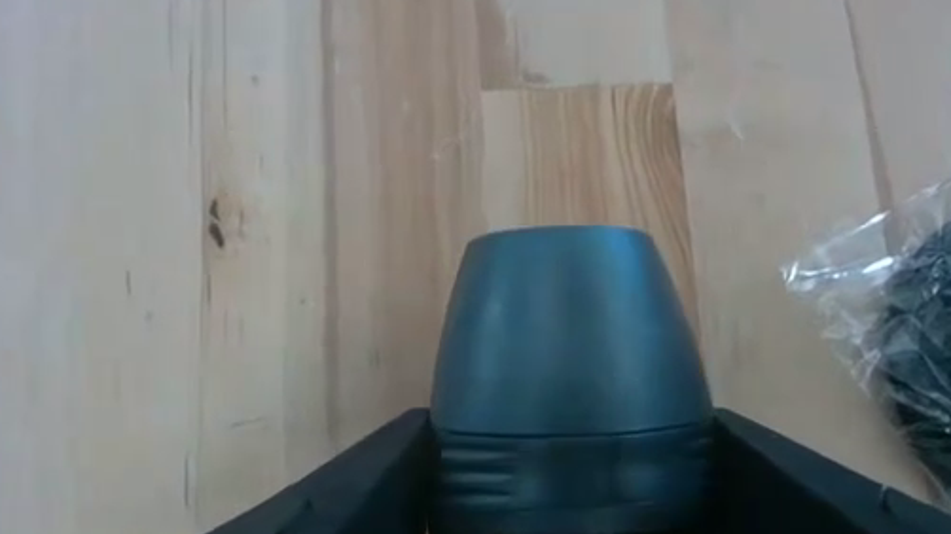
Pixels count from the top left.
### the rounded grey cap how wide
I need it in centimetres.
Something like 3.9 cm.

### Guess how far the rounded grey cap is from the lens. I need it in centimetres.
Approximately 8.6 cm.

